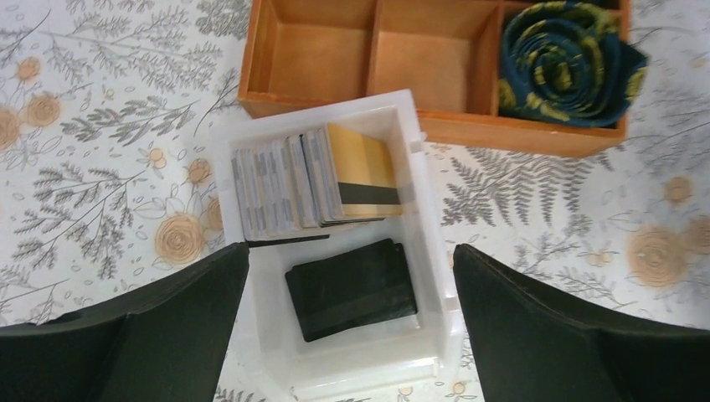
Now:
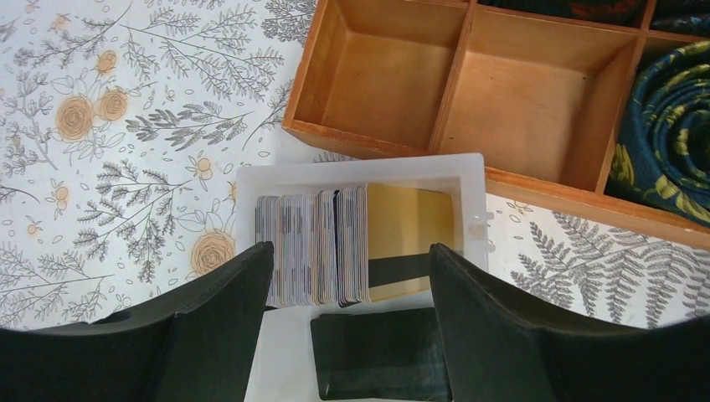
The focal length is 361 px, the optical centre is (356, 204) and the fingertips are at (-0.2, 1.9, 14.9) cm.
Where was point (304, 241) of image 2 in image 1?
[280, 178]
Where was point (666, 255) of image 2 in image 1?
[547, 165]
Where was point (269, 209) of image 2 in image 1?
[244, 159]
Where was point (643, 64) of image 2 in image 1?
[505, 23]
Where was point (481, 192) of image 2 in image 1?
[414, 117]
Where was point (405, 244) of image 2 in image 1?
[361, 176]
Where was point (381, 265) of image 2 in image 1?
[348, 188]
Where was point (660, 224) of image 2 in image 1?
[536, 131]
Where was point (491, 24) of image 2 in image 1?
[396, 6]
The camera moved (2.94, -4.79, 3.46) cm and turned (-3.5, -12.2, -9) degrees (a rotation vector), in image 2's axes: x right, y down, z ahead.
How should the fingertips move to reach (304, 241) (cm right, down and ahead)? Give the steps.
In image 1: (280, 178)
Lens distortion: small
With the camera's turn undone = (280, 178) rotated by (3.5, 12.2, 9) degrees = (364, 151)
Shift in y = 151 - 241 = -90 px
Pixels from centre = 151 - 204 = -53 px
Depth = (focal length × move down - pixels from centre × move ahead) / shift = (361 × (-4.79) - (-53) × 3.46) / (-90) = (-1729.19 - (-183.38)) / (-90) = -1545.81 / (-90) = 17.2 cm
Right of the camera = (x - centre x) × depth / focal length = (304 - 356) × 17.2 / 361 = -2.5 cm
Down from the camera = (y - centre y) × depth / focal length = (241 - 204) × 17.2 / 361 = 1.8 cm
From the fingertips = (right, down, depth) - fingertips = (-2.5, 1.8, 17.2) - (-0.2, 1.9, 14.9) = (-2.3, -0.1, 2.3) cm
Between the fingers? no
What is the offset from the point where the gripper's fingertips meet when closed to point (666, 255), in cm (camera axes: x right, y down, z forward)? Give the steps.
In image 1: (547, 165)
Lens distortion: small
With the camera's turn undone = (547, 165) rotated by (3.5, 12.2, 9) degrees = (668, 177)
Shift in y = 177 - 255 = -78 px
Pixels from centre = 177 - 204 = -27 px
Depth = (focal length × move down - pixels from centre × move ahead) / shift = (361 × (-4.79) - (-27) × 3.46) / (-78) = (-1729.19 - (-93.42)) / (-78) = -1635.77 / (-78) = 21.0 cm
Right of the camera ≈ 18.3 cm
Down from the camera ≈ 3.0 cm
From the fingertips = (right, down, depth) - fingertips = (18.3, 3.0, 21.0) - (-0.2, 1.9, 14.9) = (18.5, 1.1, 6.1) cm
Between the fingers? no
